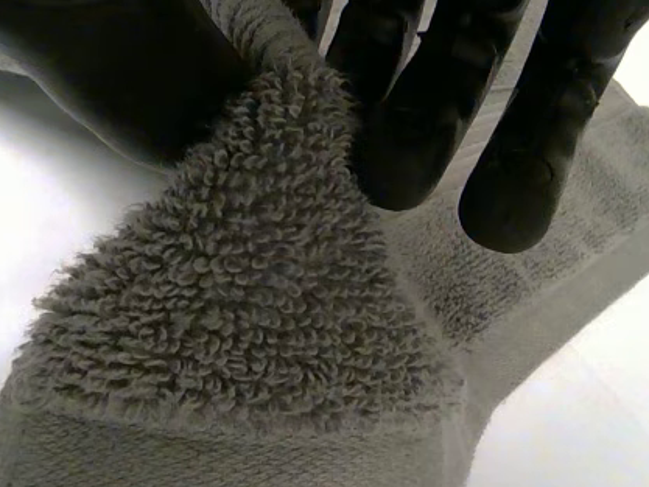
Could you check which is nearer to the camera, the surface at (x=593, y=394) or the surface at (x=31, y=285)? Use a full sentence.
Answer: Comparing how far the surface at (x=593, y=394) and the surface at (x=31, y=285) are from the camera, the nearer is the surface at (x=31, y=285).
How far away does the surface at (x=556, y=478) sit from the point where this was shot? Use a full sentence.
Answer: The camera sees the surface at (x=556, y=478) at a depth of 7.4 in.
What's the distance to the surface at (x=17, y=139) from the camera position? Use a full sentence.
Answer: Measured from the camera, the surface at (x=17, y=139) is 7.4 in away.
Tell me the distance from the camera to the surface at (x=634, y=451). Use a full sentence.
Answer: The camera sees the surface at (x=634, y=451) at a depth of 8.1 in.
